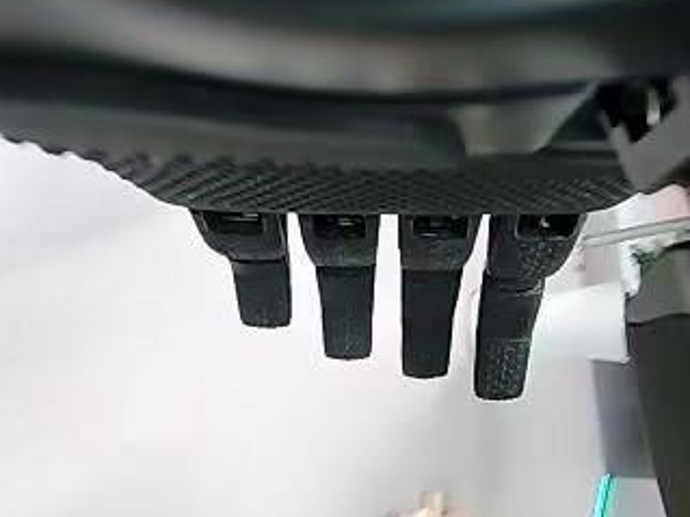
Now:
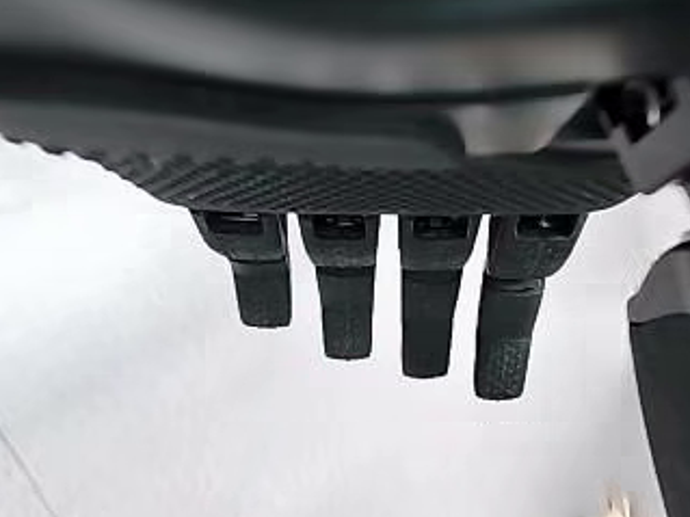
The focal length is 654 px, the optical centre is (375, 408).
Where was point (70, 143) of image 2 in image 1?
on the gripper
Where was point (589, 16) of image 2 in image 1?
on the gripper
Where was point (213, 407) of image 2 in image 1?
out of view
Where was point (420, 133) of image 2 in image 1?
on the gripper
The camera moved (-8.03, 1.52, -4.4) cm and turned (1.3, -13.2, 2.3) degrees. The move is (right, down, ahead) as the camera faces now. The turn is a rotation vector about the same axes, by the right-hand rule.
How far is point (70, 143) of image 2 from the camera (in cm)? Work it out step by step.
Same point in image 1: it moves with the camera, so can't triangulate
Depth: about 6.5 cm
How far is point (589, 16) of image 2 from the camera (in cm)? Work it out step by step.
Same point in image 1: it moves with the camera, so can't triangulate
Depth: about 4.8 cm
